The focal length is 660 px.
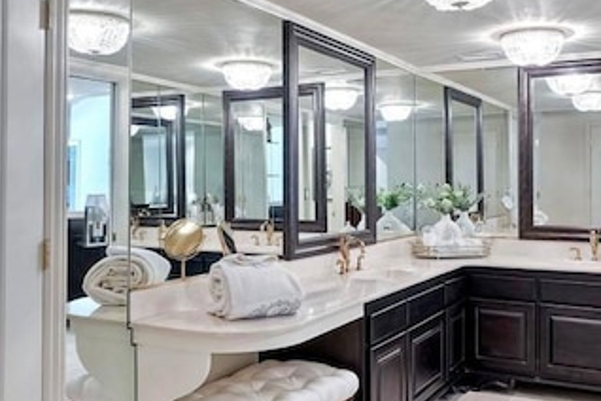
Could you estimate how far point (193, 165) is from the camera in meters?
2.90

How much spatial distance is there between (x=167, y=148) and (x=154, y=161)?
102 mm

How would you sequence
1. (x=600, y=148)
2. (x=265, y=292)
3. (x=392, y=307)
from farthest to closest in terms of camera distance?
1. (x=600, y=148)
2. (x=392, y=307)
3. (x=265, y=292)

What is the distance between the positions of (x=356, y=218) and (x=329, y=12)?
135cm

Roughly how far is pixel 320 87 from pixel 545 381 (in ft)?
7.44

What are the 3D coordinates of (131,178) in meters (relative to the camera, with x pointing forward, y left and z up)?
(2.55, 0.62, 0.09)

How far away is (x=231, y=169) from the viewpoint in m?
3.12

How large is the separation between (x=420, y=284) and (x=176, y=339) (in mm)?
1588

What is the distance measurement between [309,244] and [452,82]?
2072 mm

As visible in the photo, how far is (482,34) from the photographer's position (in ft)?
12.1

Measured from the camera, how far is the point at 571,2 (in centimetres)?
302

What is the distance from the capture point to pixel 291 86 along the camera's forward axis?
338 cm

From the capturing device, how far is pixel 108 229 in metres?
2.44

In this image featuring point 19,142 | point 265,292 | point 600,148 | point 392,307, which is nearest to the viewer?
point 19,142

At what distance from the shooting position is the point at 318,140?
369 cm

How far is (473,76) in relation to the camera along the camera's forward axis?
479 cm

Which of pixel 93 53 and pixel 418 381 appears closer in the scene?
pixel 93 53

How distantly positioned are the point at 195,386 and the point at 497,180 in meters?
3.02

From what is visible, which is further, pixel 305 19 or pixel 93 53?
pixel 305 19

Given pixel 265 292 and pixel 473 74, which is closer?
pixel 265 292

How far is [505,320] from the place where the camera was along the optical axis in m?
4.17

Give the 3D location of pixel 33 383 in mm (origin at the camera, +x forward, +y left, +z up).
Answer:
(2181, 820, -561)

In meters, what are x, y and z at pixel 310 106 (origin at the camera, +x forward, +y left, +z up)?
(3.61, -0.06, 0.51)
